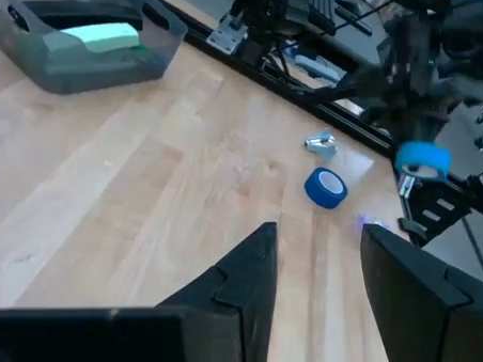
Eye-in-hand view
### To keep clear of the blue tape roll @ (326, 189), which way should the gripper head, left or right, from the camera's view?
Left.

### To separate the blue tape roll from the gripper, is it good advice to move the blue tape roll toward the camera image's right?
Yes.

### Ignoring the half of the frame that the grey bin @ (69, 69) is missing from, which half remains to look at, left or right?
Left.

